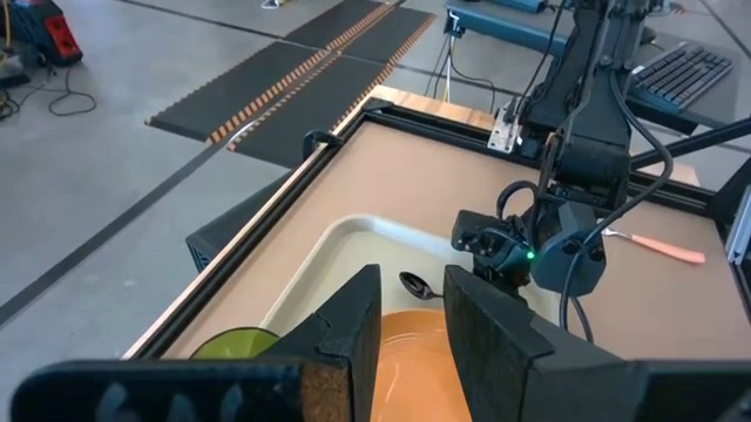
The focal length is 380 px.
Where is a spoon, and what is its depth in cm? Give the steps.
Location: (415, 285)
Endpoints: (401, 273), (432, 298)
Apparent size = √((432 − 401)² + (298 − 273)²) = 40 px
True size ≈ 5.7 cm
Distance = focal length × true size / apparent size = 380 × 5.7 / 40 = 54.1 cm
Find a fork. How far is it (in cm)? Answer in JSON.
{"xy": [692, 257], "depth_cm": 63.8}
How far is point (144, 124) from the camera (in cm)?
265.9
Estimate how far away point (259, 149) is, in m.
2.51
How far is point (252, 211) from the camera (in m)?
1.16
